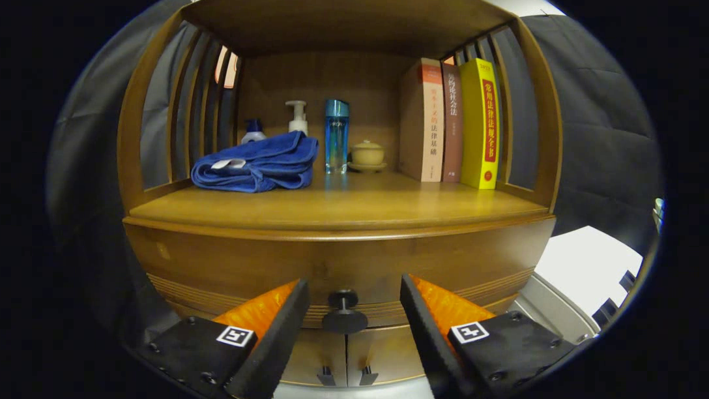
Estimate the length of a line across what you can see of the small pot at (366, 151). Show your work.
Actual size ~ 7.0 cm
Opposite edges: (351, 152), (384, 152)
Size in the image = 384 - 351 = 33 px
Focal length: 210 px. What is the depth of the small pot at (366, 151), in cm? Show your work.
Depth = focal length * actual size / size in the image = 210 * 7.0 / 33 = 44.5 cm
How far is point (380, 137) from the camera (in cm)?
51.6
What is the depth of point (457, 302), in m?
0.097
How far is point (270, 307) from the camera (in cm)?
10.0
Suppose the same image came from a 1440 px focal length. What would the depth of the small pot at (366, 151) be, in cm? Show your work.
Depth = focal length * actual size / size in the image = 1440 * 7.0 / 33 = 305.5 cm
